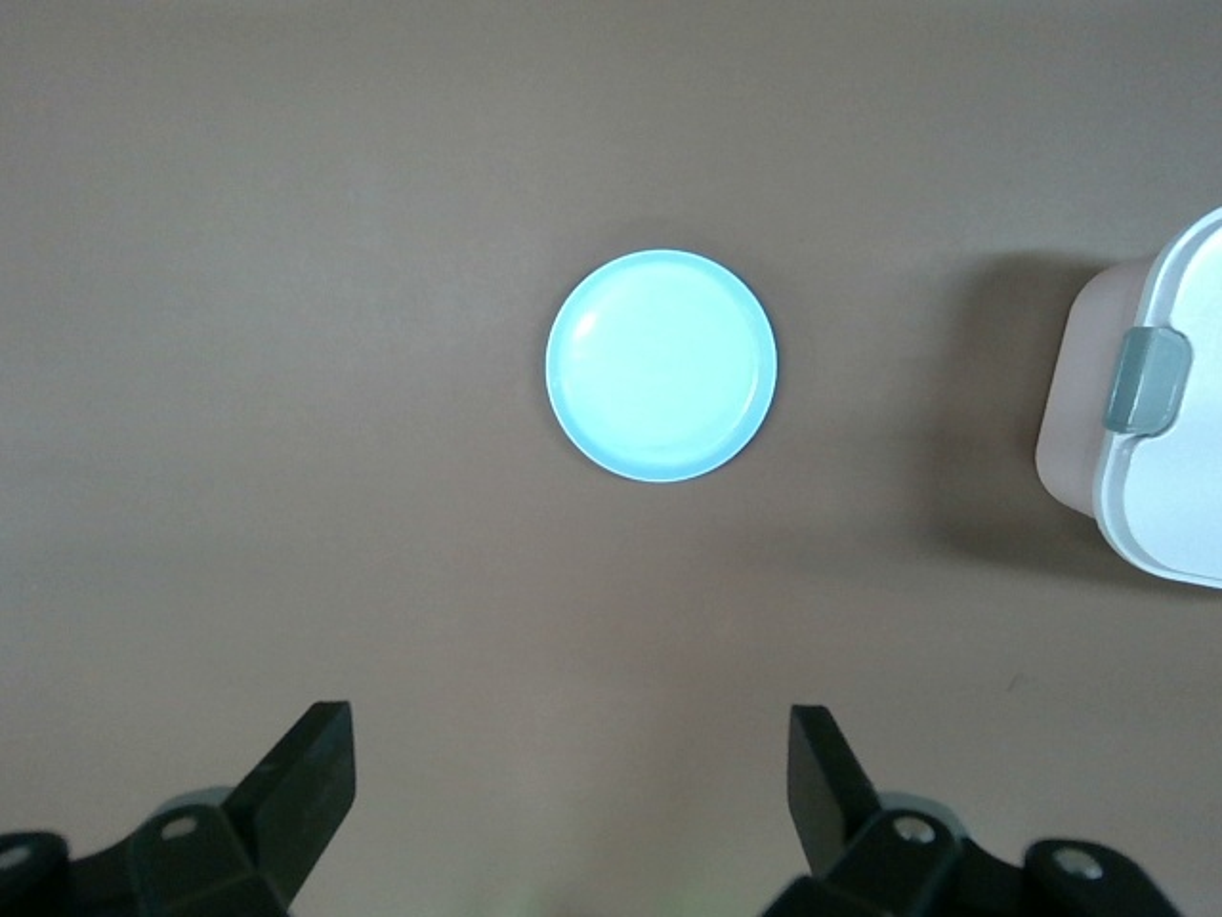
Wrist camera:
Operator: checking depth order, the blue plate at (663, 365) or the box at (1156, 442) nearer the camera? Use a full sentence.
Robot: In this photo, of the blue plate at (663, 365) and the box at (1156, 442), the one closer to the camera is the box.
Operator: Test: the blue plate at (663, 365) width greater than 4.7 inches? (Y/N)
Robot: Y
